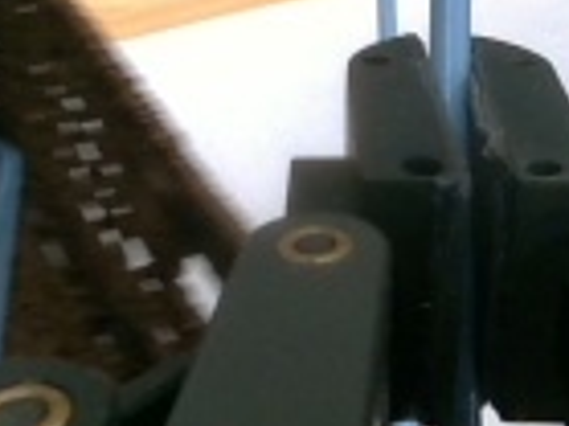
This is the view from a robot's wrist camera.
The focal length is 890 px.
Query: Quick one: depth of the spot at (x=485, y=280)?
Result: 90 millimetres
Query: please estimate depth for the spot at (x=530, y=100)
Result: 99 millimetres
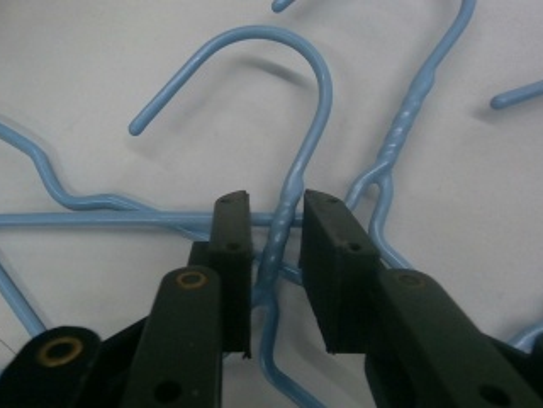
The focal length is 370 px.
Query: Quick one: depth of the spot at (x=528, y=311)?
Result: 111 millimetres
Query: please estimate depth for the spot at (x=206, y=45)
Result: 130 millimetres
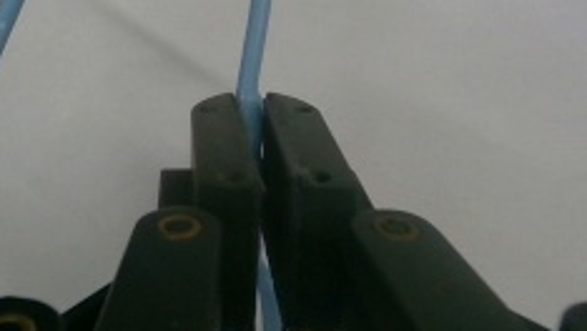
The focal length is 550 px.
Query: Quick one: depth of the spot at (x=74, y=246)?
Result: 145 millimetres
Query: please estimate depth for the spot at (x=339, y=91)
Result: 163 millimetres
